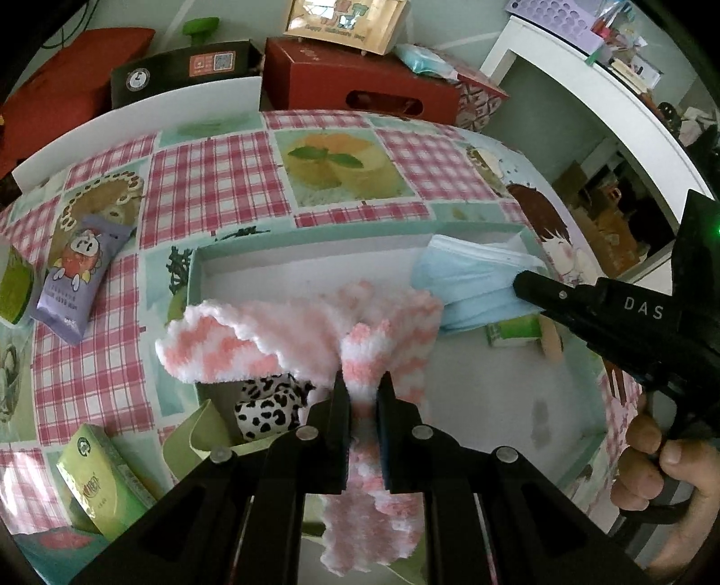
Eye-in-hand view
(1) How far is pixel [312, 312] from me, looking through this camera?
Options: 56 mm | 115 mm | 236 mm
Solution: 115 mm
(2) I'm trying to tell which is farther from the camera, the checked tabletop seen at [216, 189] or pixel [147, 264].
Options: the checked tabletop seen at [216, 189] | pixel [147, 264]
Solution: the checked tabletop seen at [216, 189]
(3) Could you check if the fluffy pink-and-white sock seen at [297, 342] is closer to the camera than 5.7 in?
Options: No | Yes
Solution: Yes
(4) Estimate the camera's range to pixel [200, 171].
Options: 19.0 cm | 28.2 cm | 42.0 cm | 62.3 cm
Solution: 19.0 cm
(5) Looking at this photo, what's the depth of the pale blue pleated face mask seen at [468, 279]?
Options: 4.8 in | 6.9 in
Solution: 6.9 in
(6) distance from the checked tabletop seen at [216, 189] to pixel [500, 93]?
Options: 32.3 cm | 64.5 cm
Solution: 64.5 cm
